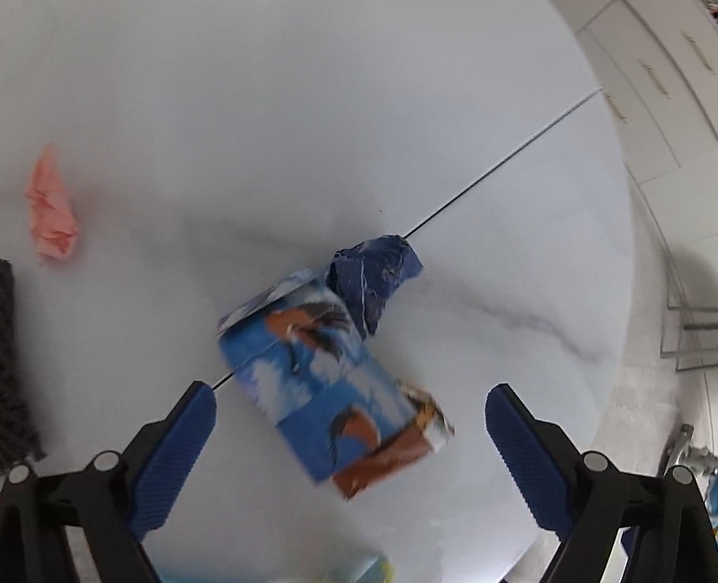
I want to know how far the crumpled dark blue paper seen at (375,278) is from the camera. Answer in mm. Around 147 mm.
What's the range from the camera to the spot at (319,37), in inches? The camera is 7.5 in from the spot at (319,37).
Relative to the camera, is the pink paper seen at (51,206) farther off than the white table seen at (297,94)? nope
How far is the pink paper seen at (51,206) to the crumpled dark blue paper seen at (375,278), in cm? Approximately 16.5 cm.
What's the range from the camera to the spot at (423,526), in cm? I'd estimate 16.8 cm.
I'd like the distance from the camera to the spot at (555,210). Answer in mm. The camera is 218 mm from the spot at (555,210).
